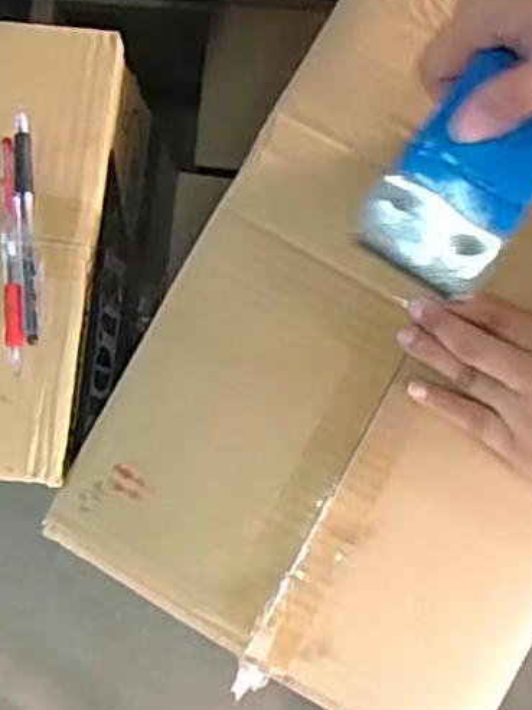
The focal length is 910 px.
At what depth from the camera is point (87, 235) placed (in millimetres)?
526

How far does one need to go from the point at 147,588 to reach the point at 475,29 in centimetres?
32.9

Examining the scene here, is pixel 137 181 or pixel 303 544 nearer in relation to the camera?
pixel 303 544

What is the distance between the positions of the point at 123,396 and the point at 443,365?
17.8cm

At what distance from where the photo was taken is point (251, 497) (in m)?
0.50

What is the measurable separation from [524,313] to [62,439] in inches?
10.37

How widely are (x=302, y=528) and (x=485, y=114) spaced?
235 millimetres

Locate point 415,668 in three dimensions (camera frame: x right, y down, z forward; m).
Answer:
(0.079, 0.165, 0.493)

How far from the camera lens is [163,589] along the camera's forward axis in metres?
0.50

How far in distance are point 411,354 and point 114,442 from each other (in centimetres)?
17.2

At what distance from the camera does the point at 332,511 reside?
0.50 metres

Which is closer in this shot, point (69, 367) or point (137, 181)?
point (69, 367)

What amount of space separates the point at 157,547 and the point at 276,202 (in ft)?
0.66

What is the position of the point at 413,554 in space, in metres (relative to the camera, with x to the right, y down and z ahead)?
(0.079, 0.107, 0.499)

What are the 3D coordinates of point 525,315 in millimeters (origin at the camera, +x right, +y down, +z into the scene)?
(141, -22, 495)

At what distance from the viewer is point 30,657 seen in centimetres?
120.2

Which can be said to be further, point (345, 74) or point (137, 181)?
point (137, 181)

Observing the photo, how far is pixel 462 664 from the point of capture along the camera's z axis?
1.621 ft

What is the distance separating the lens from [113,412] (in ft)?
1.69

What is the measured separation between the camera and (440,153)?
39.2cm

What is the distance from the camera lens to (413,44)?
1.703 feet
